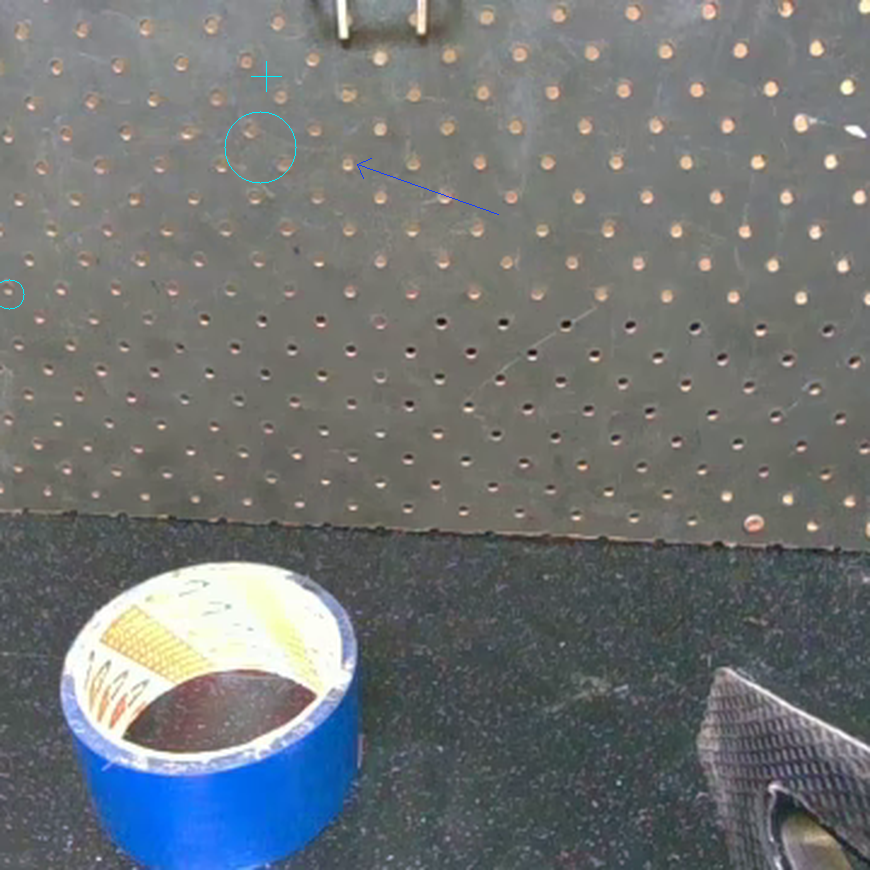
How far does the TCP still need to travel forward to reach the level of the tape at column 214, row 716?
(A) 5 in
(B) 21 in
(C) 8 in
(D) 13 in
(A) 5 in
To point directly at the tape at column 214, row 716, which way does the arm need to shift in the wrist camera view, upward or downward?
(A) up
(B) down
(B) down
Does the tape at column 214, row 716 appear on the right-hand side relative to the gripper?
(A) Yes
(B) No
(B) No
